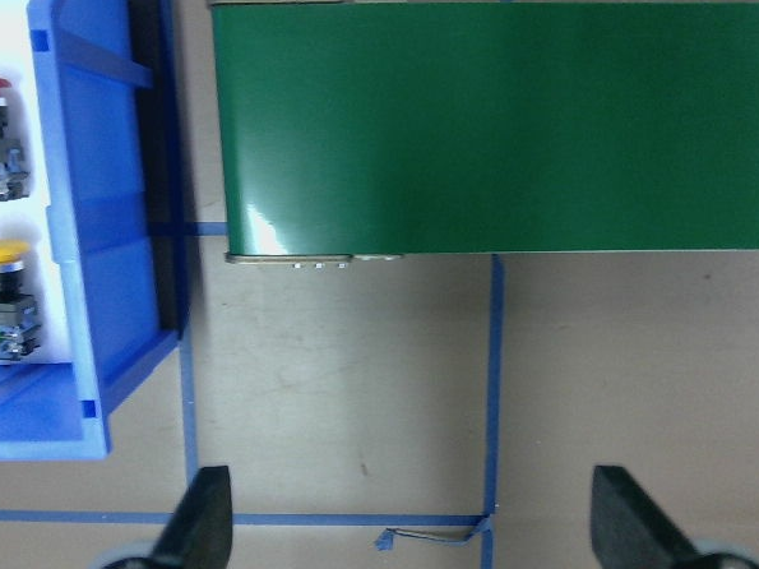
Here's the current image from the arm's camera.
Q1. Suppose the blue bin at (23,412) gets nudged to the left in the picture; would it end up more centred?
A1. No.

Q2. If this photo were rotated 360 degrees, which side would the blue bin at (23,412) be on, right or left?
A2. Left.

